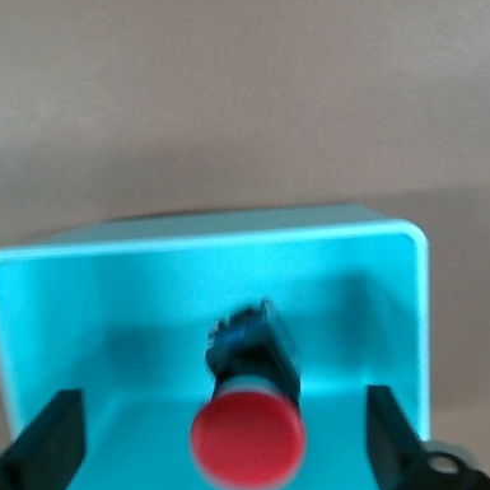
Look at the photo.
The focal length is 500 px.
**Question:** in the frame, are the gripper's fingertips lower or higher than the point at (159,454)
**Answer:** In the frame, the gripper's fingertips appear higher than the point at (159,454).

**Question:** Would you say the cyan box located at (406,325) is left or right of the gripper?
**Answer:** Right!

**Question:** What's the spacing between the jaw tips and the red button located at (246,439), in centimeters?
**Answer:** Around 1.4 cm, I'd say.

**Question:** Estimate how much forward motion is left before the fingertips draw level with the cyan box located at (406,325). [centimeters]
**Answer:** Something like 1.3 cm.

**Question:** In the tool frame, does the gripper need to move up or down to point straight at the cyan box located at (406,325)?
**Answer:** Shift up.

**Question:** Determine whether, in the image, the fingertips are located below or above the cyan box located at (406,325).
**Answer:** The fingertips appear below the cyan box located at (406,325) in the image.

